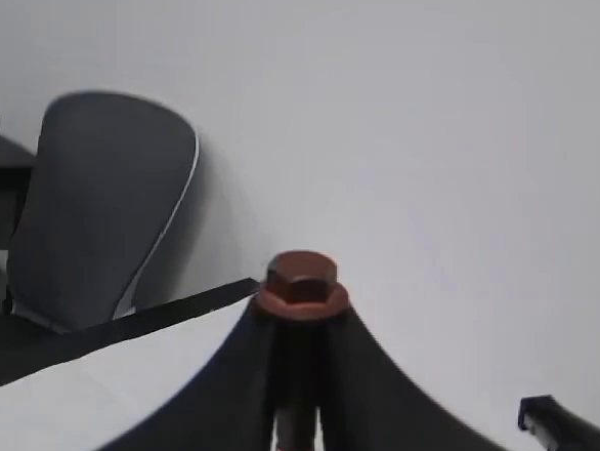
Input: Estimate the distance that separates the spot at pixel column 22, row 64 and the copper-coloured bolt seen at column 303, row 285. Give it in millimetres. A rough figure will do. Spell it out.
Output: One thousand five hundred thirty-seven millimetres.
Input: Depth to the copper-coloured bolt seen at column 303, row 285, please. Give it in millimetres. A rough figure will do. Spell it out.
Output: One hundred one millimetres.
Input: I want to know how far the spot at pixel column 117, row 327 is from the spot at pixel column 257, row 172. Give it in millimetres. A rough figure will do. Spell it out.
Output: Three hundred sixty-seven millimetres.
